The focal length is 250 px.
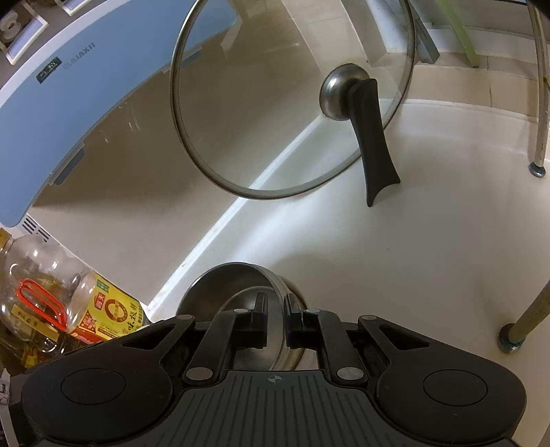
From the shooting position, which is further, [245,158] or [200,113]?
[245,158]

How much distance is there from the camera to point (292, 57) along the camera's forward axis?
1.134ft

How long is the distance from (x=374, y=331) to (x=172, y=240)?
0.965 ft

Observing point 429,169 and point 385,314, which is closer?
point 385,314

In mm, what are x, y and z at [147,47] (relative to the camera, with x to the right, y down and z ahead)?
(-111, -168, 162)

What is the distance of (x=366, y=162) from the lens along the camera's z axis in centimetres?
27.2

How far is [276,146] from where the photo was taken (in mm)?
383

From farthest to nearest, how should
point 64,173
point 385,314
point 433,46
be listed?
point 433,46
point 385,314
point 64,173

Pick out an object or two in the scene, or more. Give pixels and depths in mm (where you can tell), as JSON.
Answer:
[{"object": "white counter", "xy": [430, 241], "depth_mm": 246}, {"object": "glass lid", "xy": [292, 103]}, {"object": "rack leg", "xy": [519, 327]}]

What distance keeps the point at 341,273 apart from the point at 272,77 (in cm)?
29.8

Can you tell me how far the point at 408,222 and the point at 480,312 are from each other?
5.35 inches

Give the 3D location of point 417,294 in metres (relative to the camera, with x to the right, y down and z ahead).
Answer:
(0.142, 0.056, 0.222)

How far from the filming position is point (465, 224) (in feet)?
0.761

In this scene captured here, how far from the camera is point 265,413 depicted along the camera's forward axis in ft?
0.146

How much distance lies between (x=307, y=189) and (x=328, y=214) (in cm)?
5.1

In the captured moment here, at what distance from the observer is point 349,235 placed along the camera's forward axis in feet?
1.009

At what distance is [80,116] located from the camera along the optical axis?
14.8 centimetres

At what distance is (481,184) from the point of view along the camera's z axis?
0.244 m
